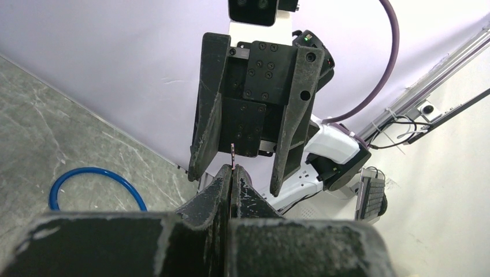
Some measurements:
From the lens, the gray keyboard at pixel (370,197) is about 736 mm away.
